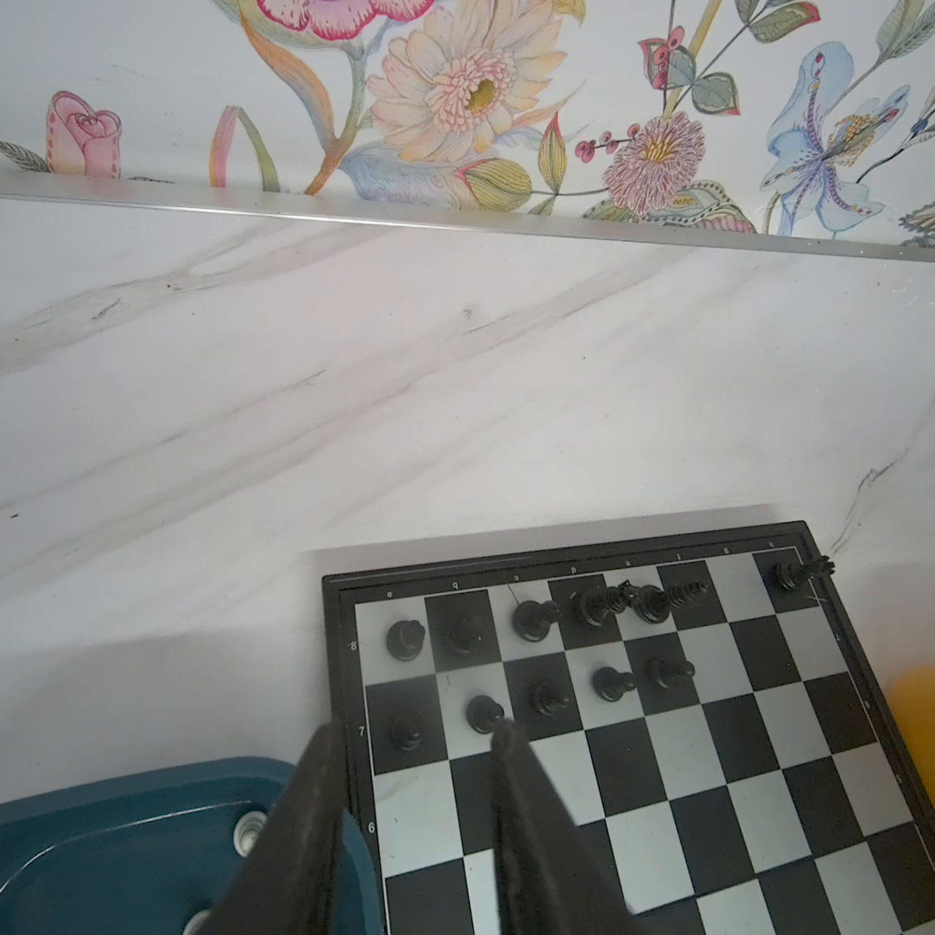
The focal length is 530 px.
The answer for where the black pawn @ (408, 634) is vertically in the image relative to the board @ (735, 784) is up.
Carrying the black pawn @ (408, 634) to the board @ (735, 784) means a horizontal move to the right in the frame.
